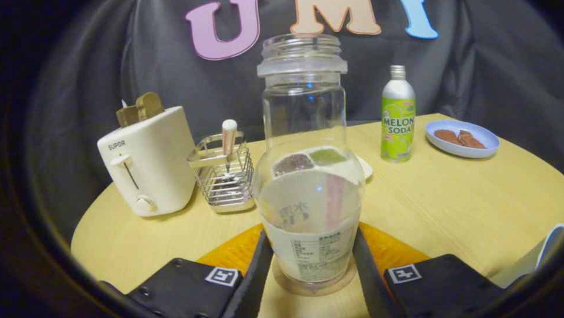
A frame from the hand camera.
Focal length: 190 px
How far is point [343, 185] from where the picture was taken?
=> Roughly 8.3 cm
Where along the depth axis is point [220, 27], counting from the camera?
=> Roughly 46.1 cm
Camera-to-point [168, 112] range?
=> Roughly 27.8 cm
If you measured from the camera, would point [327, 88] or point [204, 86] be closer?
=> Point [327, 88]
